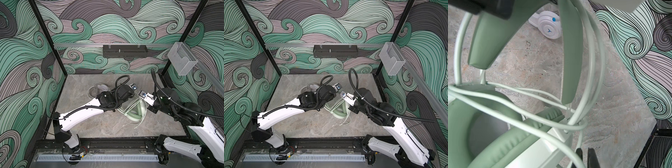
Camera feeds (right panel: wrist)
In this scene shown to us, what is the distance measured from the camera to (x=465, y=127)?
0.144m

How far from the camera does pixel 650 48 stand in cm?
51.9

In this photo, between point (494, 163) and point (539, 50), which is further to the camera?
point (539, 50)

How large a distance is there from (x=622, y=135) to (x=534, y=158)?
1.729 ft

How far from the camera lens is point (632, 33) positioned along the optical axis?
22.00 inches

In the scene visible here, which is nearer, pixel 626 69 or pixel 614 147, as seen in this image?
pixel 614 147

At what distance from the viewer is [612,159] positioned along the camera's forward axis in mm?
466

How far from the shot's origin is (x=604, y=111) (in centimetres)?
51.4

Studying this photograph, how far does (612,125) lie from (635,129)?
0.483ft

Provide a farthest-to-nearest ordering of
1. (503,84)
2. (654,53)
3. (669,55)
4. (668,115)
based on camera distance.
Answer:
(668,115)
(654,53)
(669,55)
(503,84)

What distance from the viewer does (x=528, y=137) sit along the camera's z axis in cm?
11.7

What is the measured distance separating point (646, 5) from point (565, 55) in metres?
0.595

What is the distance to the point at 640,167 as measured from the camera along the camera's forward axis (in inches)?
21.48

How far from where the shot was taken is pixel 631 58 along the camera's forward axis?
0.615 m

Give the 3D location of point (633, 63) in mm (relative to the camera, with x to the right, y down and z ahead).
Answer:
(408, -108, 614)

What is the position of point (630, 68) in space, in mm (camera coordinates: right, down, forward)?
(407, -83, 641)

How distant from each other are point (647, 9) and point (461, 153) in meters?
0.684

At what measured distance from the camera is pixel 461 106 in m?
0.145

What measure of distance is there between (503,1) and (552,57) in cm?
42.2

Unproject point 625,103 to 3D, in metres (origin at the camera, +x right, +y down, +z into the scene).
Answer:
(0.329, 0.093, 0.566)

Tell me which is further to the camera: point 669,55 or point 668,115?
point 668,115

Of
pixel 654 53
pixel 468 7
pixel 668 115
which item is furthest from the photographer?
pixel 668 115
